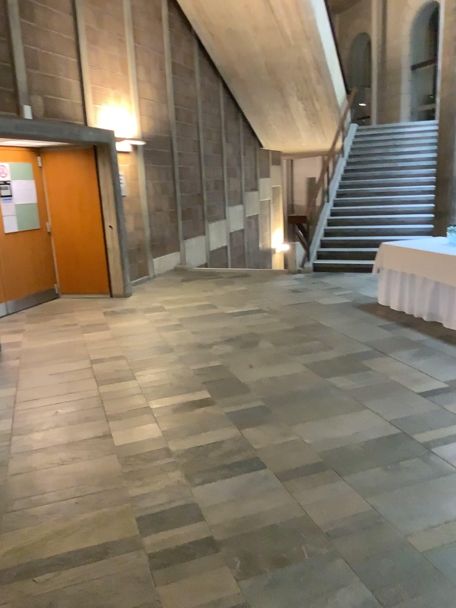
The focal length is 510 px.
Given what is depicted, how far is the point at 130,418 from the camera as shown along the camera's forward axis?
3.43 metres

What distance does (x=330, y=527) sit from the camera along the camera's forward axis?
228 cm

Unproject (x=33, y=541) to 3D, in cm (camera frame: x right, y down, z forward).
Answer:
(-88, 108, 228)

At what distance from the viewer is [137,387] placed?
3.94 meters

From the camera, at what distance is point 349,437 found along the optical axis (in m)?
3.04

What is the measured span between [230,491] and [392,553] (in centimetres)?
82

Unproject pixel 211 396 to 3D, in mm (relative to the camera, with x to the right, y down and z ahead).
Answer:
(-129, 693, 3719)

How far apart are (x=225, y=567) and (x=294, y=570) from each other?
0.91 feet

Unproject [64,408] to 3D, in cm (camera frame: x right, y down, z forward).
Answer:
(-118, 76, 362)

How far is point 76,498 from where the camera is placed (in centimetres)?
257

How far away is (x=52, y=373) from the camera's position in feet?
14.2

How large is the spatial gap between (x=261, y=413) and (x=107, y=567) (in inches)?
61.0

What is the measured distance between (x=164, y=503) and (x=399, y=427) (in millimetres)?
1525

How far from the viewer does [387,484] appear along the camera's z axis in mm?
2562

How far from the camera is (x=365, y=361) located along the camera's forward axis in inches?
169

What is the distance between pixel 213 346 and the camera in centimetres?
484

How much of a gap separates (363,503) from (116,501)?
3.98ft
